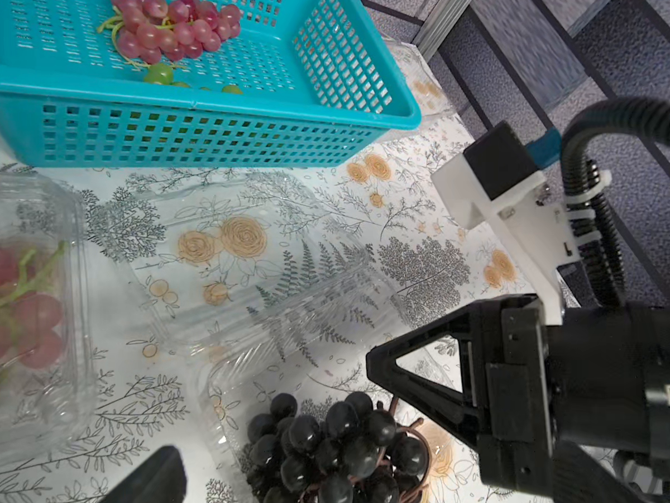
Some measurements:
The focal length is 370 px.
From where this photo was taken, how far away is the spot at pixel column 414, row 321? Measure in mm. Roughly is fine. That's 382 millimetres.
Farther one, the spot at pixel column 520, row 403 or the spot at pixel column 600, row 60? The spot at pixel column 600, row 60 is the farther one.
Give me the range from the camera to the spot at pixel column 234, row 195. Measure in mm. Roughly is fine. 348 millimetres, roughly.
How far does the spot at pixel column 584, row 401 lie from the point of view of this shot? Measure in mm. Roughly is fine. Depth: 142 millimetres.
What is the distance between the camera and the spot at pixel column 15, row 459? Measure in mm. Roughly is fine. Looks like 205 millimetres.
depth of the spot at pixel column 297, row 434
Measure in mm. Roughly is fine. It's about 215 millimetres away.
